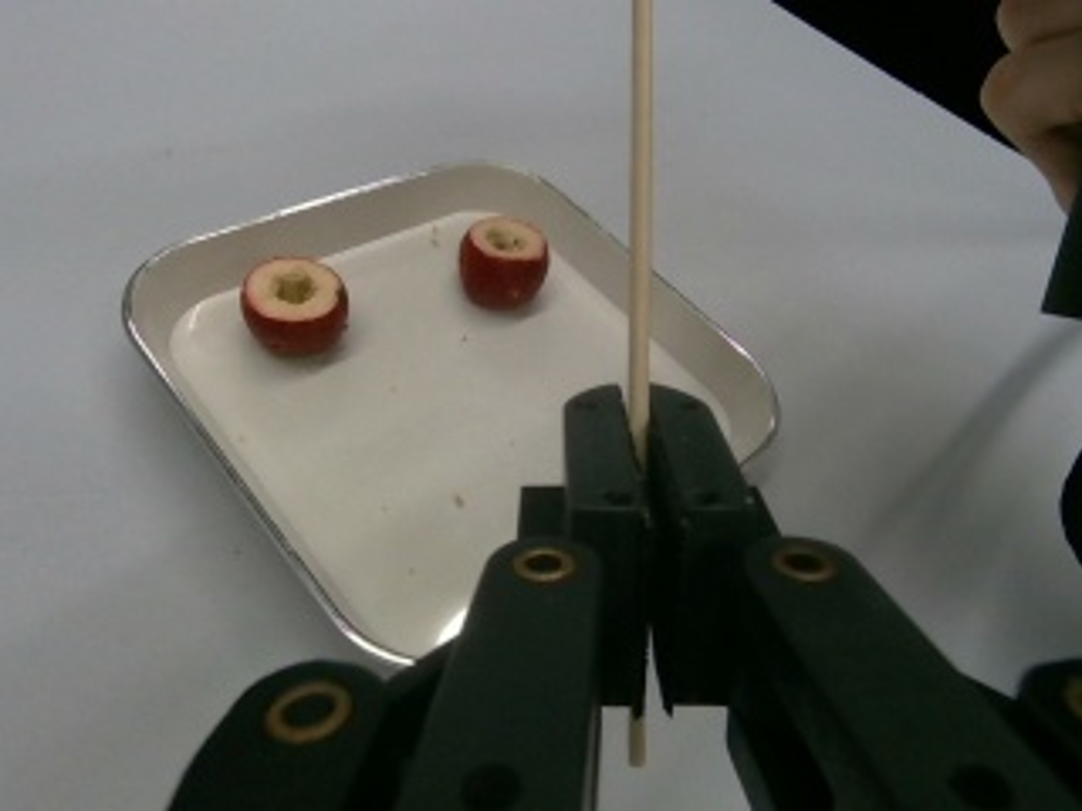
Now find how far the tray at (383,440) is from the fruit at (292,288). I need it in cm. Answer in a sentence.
The distance from the fruit at (292,288) to the tray at (383,440) is 5.3 centimetres.
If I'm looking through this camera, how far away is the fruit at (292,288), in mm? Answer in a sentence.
From where the picture was taken, the fruit at (292,288) is about 211 millimetres away.
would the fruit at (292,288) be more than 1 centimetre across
yes
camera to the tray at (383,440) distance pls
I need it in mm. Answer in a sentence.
The camera sees the tray at (383,440) at a depth of 202 millimetres.
